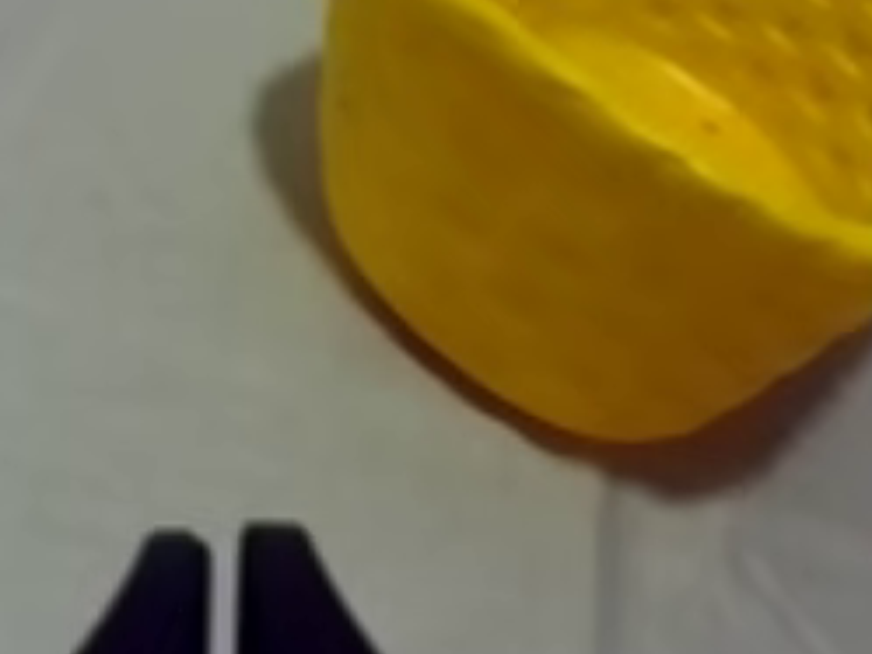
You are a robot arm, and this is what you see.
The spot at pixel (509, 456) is 0.000 m above the work surface.
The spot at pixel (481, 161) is 0.071 m above the work surface.
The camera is 0.254 m above the work surface.
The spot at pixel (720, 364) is 0.054 m above the work surface.
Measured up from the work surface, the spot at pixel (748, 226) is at 0.098 m.
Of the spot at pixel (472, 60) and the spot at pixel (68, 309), the spot at pixel (68, 309) is lower.
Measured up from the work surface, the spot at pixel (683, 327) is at 0.063 m.
